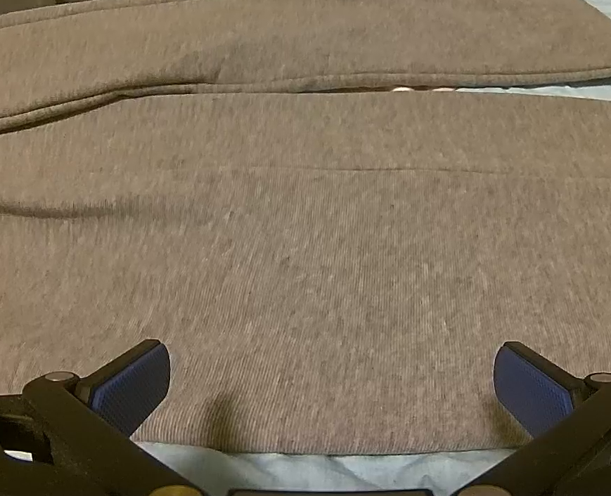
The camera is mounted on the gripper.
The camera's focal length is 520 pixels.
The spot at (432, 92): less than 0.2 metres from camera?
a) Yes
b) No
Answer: b) No
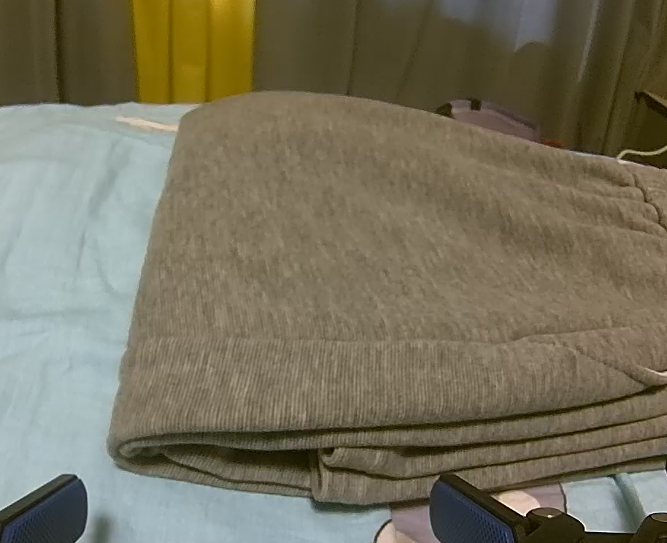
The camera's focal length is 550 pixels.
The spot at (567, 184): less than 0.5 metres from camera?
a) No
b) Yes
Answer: b) Yes
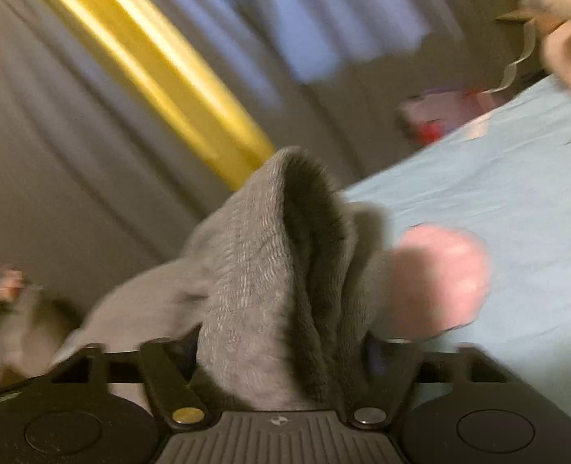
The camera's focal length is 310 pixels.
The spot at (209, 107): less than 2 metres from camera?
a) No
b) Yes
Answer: b) Yes
